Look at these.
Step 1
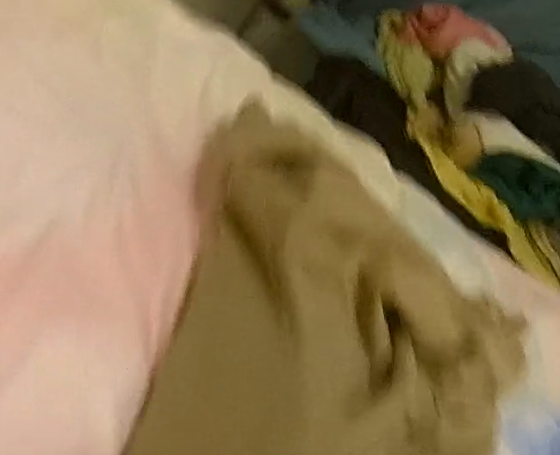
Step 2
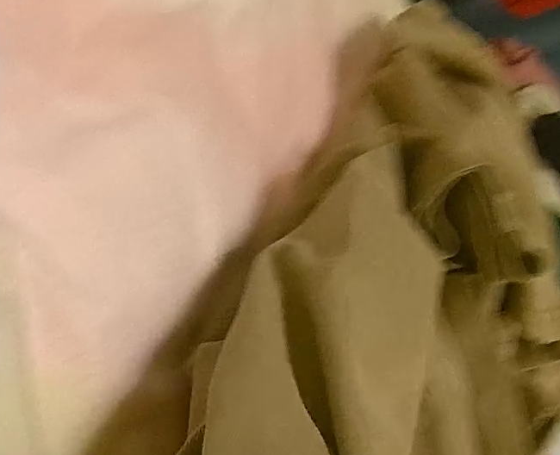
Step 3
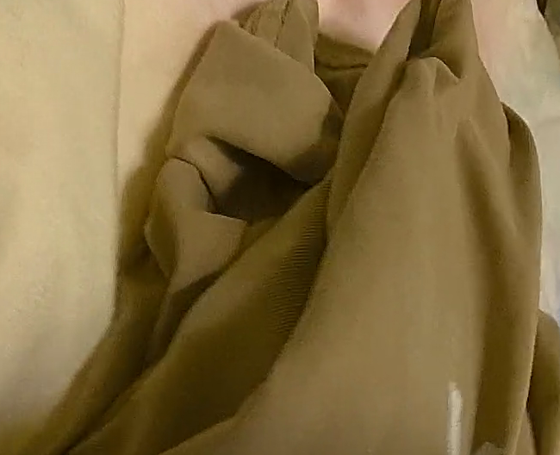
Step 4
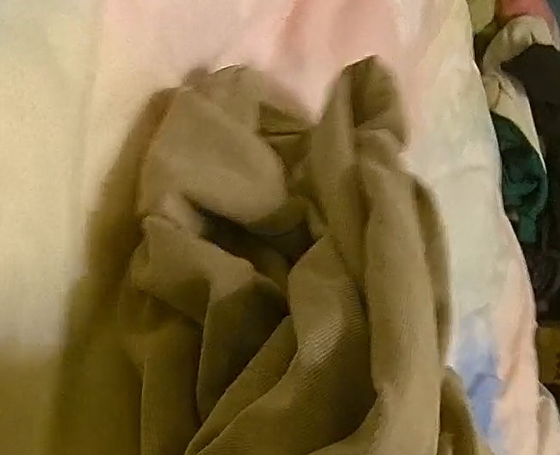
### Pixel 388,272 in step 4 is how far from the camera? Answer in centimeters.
11.7

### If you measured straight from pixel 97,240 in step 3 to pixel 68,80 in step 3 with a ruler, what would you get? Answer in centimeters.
3.3

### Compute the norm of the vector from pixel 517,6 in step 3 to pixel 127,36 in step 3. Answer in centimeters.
39.4

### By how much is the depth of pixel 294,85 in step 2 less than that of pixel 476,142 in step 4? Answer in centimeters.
26.9

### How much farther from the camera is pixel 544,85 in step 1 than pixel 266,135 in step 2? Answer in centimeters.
89.6

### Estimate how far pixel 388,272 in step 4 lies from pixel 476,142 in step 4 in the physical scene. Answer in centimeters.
46.7

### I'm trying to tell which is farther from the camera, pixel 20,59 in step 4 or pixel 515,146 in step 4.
pixel 515,146 in step 4

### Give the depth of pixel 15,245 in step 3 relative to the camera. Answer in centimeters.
10.9

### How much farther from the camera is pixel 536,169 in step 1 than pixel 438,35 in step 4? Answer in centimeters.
70.0

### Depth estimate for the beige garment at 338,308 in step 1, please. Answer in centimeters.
34.8

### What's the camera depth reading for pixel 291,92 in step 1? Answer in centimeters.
55.4

